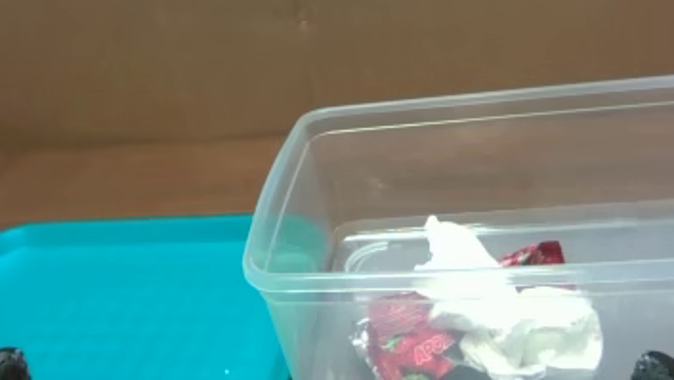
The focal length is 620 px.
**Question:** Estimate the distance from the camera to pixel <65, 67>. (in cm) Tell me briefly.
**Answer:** Close to 66.4 cm.

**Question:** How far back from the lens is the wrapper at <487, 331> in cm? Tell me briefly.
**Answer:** Roughly 26.3 cm from the viewpoint.

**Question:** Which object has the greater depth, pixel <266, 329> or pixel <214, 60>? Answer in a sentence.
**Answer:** Pixel <214, 60> lies farther out.

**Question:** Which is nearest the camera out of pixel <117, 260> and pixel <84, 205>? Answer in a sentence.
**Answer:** Pixel <117, 260> is closest.

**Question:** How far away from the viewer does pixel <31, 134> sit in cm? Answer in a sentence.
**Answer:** I'd estimate 72.1 cm.

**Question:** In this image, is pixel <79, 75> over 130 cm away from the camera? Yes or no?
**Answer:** No

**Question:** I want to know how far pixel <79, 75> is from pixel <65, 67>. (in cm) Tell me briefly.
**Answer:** Straight line: 1.7 cm.

